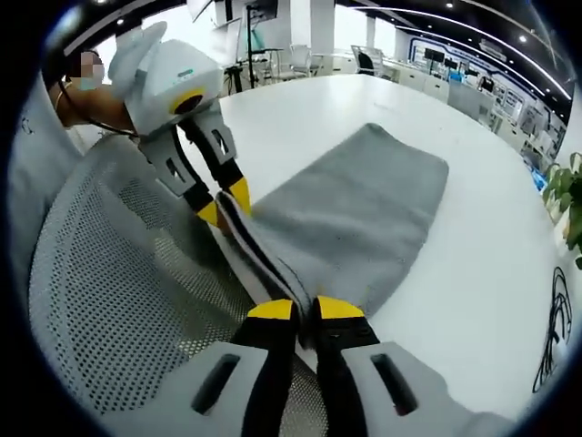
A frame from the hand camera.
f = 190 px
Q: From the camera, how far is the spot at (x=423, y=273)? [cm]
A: It's roughly 17 cm from the lens.
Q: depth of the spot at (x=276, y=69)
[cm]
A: Depth: 261 cm.
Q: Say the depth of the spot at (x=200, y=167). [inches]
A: I'd estimate 12 in.
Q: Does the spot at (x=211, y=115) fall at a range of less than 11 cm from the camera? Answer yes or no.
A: no
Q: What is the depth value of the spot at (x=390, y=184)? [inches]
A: 9 in.
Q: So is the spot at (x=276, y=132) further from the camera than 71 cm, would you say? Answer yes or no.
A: no
